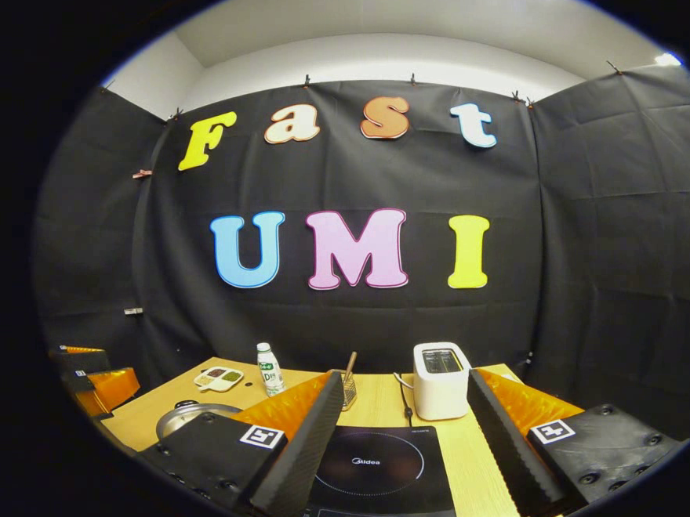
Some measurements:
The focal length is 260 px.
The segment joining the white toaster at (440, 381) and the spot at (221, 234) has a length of 0.973 metres.
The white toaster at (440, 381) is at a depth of 0.457 metres.
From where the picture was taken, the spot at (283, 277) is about 0.981 metres away.
